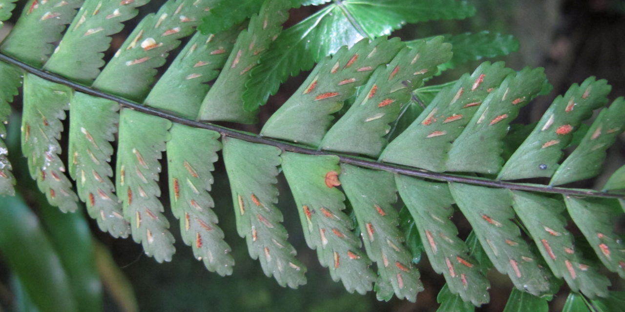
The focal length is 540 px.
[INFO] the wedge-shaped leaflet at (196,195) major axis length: 2.4 cm
